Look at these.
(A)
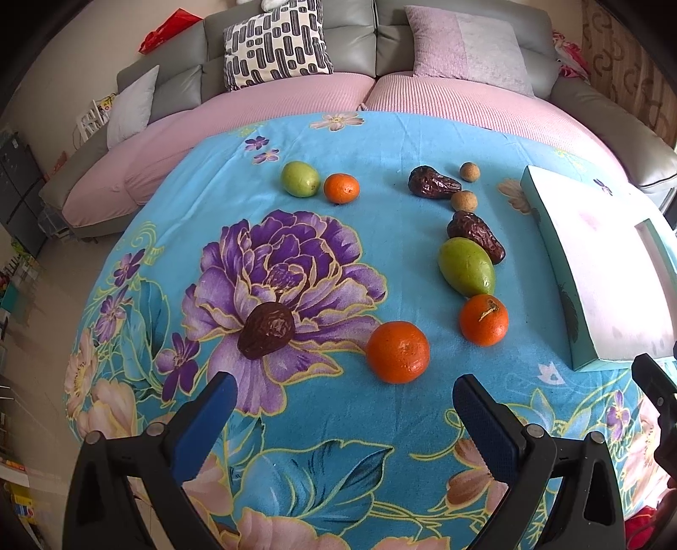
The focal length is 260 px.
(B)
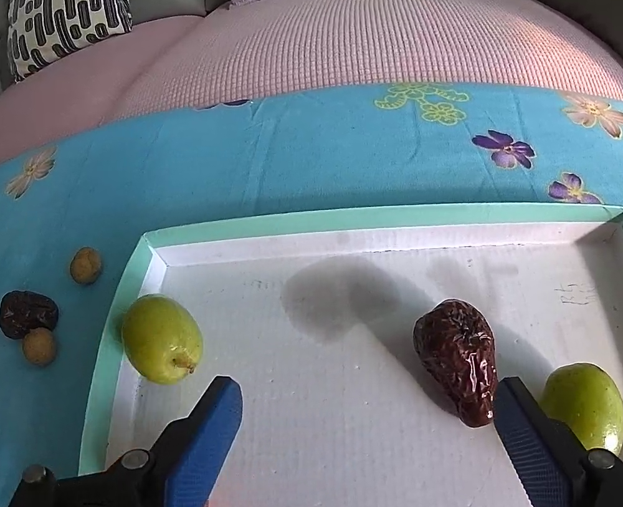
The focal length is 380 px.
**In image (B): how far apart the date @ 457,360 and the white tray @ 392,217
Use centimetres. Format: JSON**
{"estimate_cm": 8.2}

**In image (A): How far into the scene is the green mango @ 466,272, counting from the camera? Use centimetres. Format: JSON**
{"estimate_cm": 16.5}

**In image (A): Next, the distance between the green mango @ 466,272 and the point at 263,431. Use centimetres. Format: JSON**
{"estimate_cm": 17.2}

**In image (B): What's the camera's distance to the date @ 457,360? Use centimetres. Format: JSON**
{"estimate_cm": 13.6}

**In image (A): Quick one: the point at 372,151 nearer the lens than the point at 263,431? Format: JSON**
{"estimate": false}

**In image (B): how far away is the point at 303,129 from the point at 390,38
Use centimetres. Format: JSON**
{"estimate_cm": 20.0}

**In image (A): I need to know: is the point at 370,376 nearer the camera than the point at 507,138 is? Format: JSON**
{"estimate": true}

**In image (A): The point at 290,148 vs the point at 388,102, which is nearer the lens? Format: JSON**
{"estimate": "point at 290,148"}

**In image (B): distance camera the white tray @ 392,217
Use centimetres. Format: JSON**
{"estimate_cm": 19.0}

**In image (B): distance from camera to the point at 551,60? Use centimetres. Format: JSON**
{"estimate_cm": 33.9}

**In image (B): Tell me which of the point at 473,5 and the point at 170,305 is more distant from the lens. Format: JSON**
{"estimate": "point at 473,5"}

